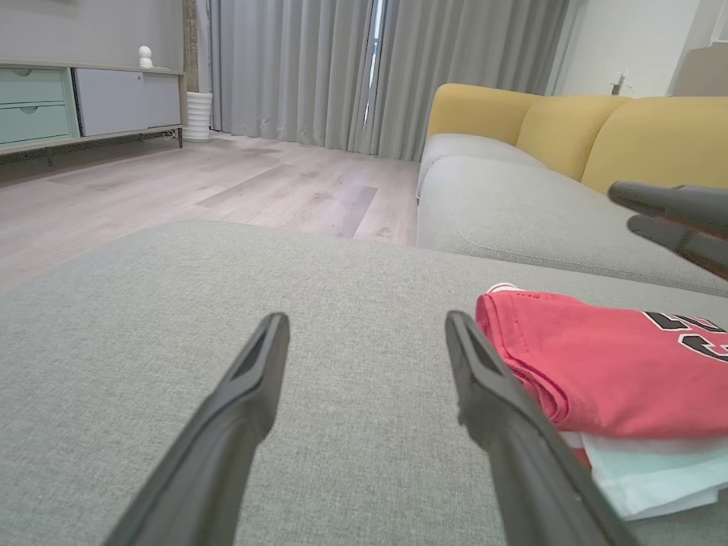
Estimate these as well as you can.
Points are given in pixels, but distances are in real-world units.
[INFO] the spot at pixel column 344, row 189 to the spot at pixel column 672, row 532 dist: 88.8 in.
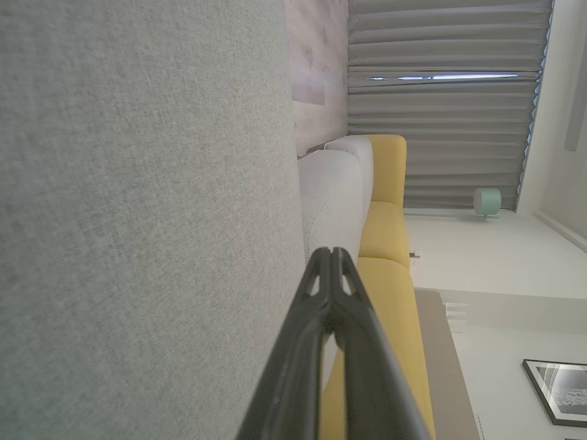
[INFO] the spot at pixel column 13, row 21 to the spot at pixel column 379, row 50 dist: 146.6 in.
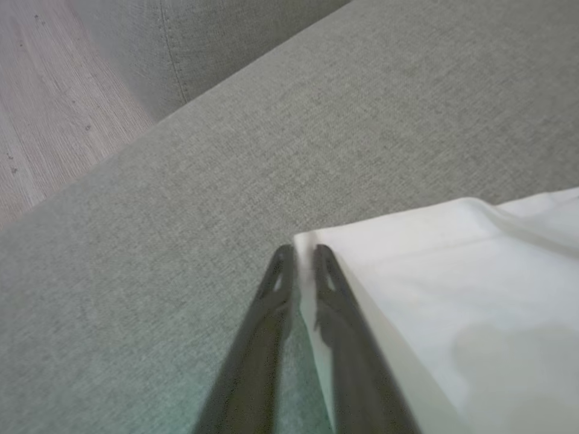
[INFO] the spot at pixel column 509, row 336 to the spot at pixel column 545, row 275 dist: 1.0 in.
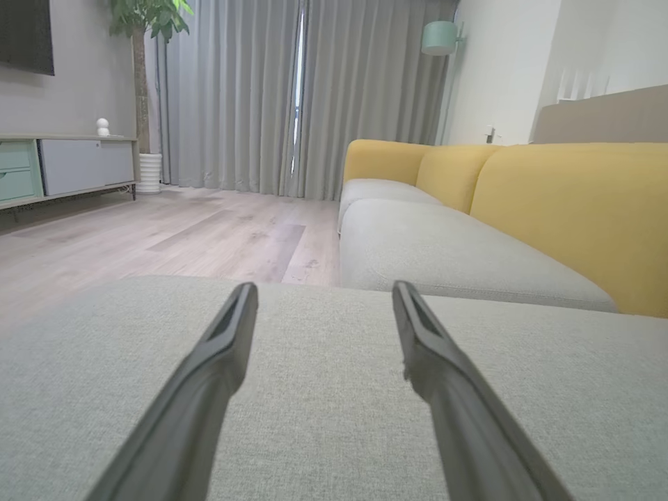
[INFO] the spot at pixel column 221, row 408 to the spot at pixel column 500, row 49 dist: 111.2 in.
